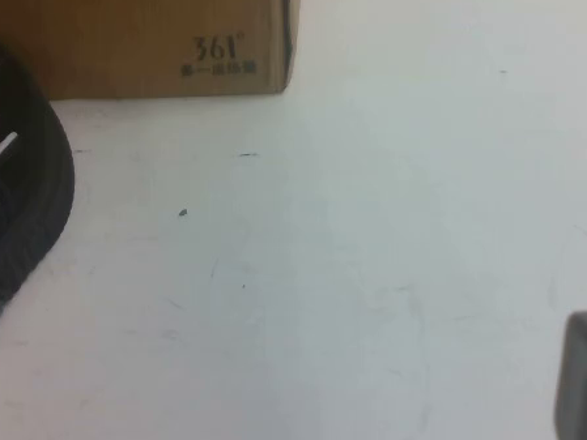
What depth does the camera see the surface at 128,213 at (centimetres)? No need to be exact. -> 34 centimetres
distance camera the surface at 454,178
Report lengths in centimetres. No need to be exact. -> 34 centimetres
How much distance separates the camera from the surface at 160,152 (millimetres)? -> 376 millimetres
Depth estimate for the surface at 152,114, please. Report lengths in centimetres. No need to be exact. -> 40 centimetres
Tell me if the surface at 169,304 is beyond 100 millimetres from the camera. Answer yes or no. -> Yes
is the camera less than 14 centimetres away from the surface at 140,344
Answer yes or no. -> No
